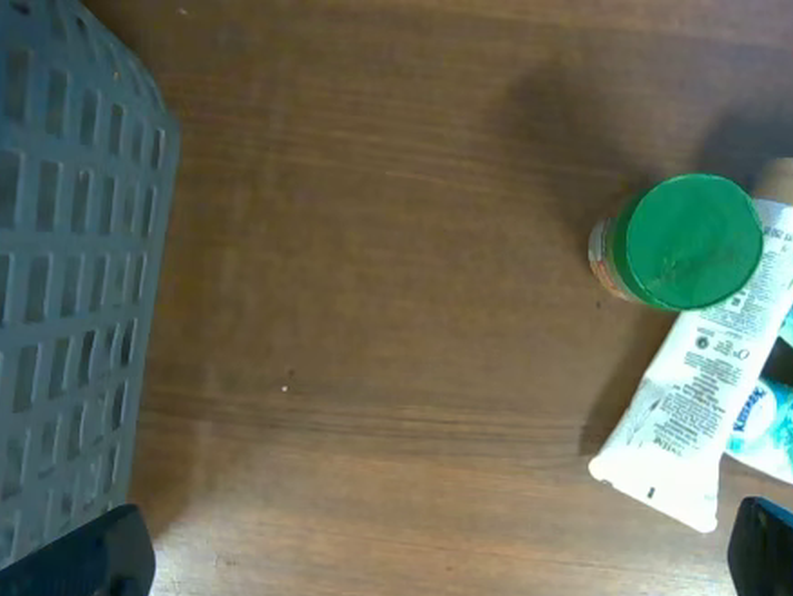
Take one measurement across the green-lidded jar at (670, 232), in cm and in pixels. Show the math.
Physical size ≈ 6.0 cm
Edge pixels: (648, 195), (711, 302)
Size in the image = sqrt((711 - 648)^2 + (302 - 195)^2) = 124 px
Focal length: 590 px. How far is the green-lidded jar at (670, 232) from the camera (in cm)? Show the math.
Depth = focal length * physical size / size in the image = 590 * 6.0 / 124 = 28.5 cm
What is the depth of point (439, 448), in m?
0.376
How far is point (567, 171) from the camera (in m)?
0.357
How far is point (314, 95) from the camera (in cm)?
35.6
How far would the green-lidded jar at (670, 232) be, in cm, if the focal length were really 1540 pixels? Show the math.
Depth = focal length * physical size / size in the image = 1540 * 6.0 / 124 = 74.5 cm
